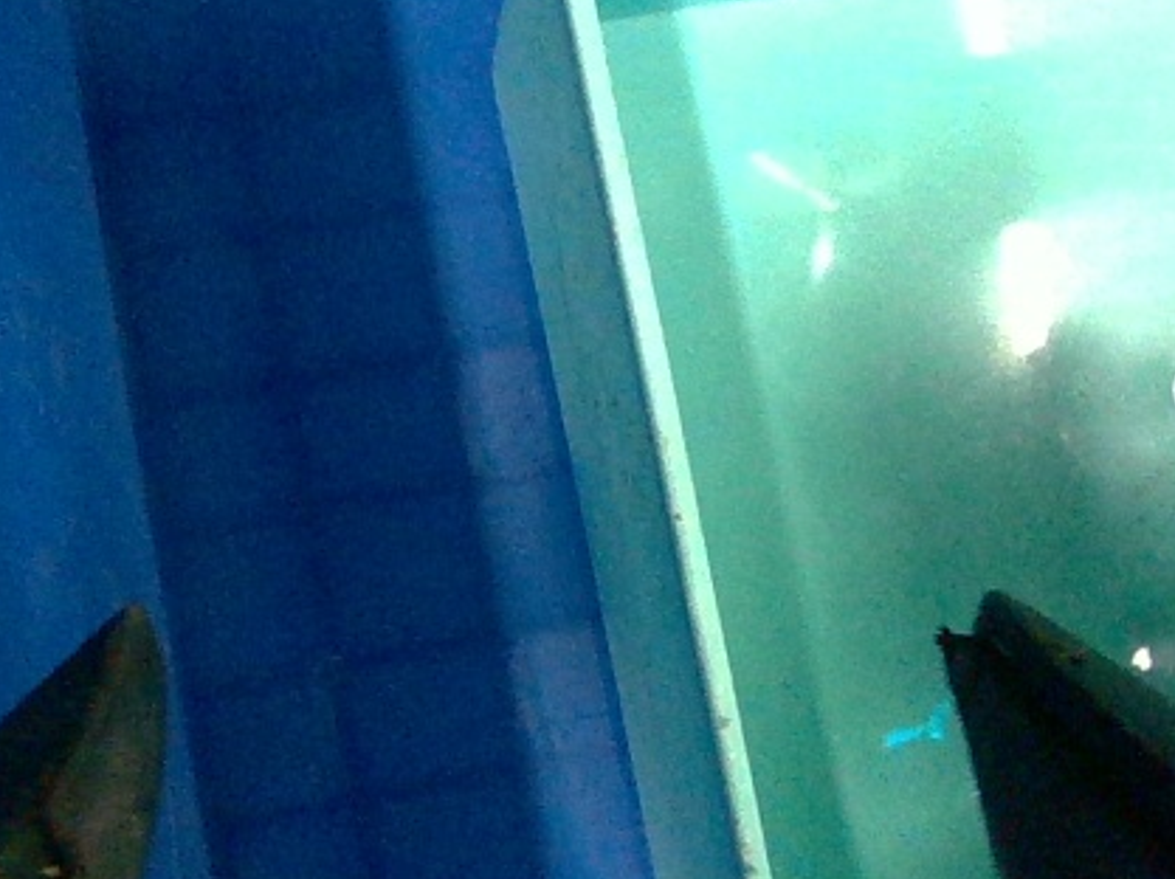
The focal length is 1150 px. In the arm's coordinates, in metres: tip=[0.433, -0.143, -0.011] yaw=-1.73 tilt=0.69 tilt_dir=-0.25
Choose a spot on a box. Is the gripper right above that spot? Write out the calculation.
Box: pixel (948, 201)
Going straight down, the gripper lands at: (464, 604)
Offset right in the picture: about 0.113 m
Offset up in the picture: about 0.087 m
Picture right, in the arm's axes = (cos(yaw), sin(yaw)) = (cos(-1.73), sin(-1.73)) = (-0.159, -0.987)
Picture up, in the arm's axes = (-sin(yaw), cos(yaw)) = (0.987, -0.159)
Move = offset right * picture right + offset up * picture up = 0.113 * (-0.159, -0.987) + 0.087 * (0.987, -0.159) = (0.068, -0.125) m
New position = tip + move = (0.433, -0.143) + (0.068, -0.125) = (0.501, -0.268) m
Distance to move = sqrt(0.068^2 + (-0.125)^2) = 0.142 m
Lined up (within 0.02 m)? 0.142 >= 0.02, so no
